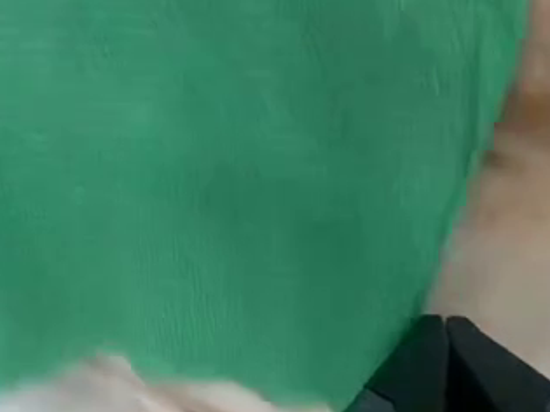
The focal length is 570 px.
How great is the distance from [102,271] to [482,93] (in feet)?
0.331

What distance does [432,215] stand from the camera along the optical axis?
0.099 meters

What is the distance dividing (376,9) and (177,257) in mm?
70

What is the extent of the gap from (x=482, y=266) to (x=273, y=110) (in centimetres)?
4.8

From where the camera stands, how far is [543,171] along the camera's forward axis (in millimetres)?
88

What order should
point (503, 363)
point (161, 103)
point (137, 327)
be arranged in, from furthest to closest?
point (137, 327) → point (161, 103) → point (503, 363)

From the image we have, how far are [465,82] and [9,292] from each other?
5.23 inches

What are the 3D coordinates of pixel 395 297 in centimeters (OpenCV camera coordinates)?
(2.3, 1.8, 10.8)

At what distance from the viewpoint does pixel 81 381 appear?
170mm

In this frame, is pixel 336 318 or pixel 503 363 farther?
pixel 336 318

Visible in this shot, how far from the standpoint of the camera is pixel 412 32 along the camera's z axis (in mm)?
91

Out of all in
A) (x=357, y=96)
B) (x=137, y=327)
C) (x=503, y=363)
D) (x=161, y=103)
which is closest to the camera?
(x=503, y=363)

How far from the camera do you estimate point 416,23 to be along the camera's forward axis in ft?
0.298

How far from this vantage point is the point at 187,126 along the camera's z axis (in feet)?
0.393

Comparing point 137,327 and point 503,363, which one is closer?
point 503,363

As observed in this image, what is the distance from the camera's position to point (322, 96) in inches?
4.04

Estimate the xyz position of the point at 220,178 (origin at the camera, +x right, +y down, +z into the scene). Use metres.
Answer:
(-0.010, -0.005, 0.119)

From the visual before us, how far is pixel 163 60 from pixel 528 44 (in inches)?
2.71

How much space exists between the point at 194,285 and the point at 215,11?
0.059 metres

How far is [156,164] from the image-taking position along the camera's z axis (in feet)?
0.416

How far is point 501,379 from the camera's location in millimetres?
71

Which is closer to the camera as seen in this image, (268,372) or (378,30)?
(378,30)

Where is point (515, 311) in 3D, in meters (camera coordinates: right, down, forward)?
(0.044, 0.019, 0.098)
